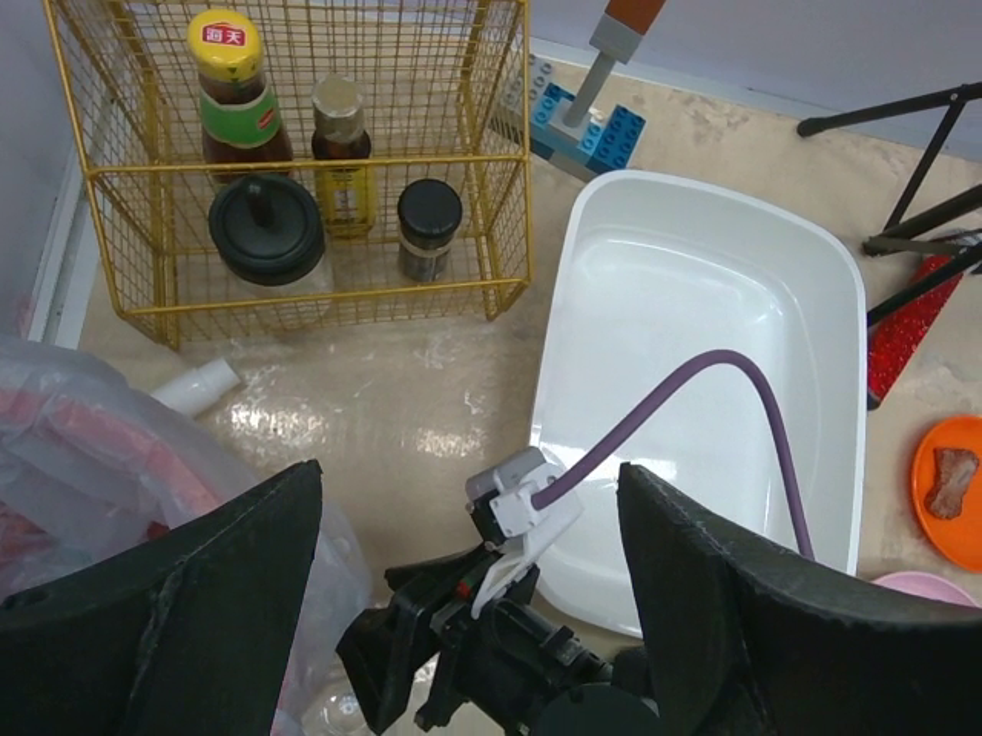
The Euclidean distance from the gripper fingertips to the bottle at pixel (346, 190) is 30.1 cm.
